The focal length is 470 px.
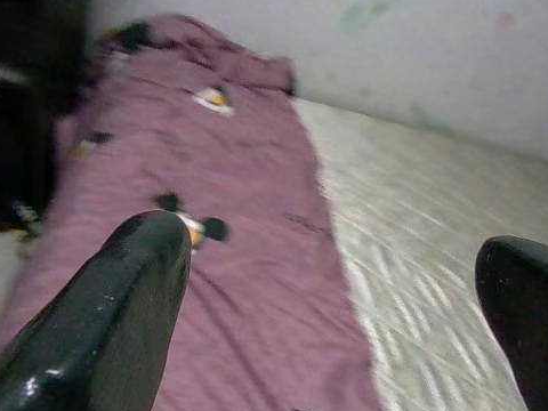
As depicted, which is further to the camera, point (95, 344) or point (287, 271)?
point (287, 271)

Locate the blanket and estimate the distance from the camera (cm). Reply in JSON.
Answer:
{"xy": [202, 284], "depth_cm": 61.3}

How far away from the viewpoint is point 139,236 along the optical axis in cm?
8.6

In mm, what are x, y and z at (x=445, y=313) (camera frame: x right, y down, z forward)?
(280, 176, 735)

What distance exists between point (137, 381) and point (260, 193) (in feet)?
2.503

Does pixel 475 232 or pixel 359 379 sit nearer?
pixel 359 379

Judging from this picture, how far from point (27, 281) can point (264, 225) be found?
33.8 cm

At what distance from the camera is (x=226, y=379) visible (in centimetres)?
50.5

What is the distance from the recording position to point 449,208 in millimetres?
1067

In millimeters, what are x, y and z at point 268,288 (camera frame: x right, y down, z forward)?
(-6, 113, 635)

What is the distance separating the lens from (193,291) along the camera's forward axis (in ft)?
1.972

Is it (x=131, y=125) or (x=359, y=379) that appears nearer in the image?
(x=359, y=379)

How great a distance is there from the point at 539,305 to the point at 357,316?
0.582 meters

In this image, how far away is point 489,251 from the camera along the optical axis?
9.6 centimetres

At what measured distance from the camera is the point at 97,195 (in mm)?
719

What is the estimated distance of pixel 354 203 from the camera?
95.3cm

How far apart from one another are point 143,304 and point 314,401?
18.88 inches

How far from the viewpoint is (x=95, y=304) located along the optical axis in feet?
0.216
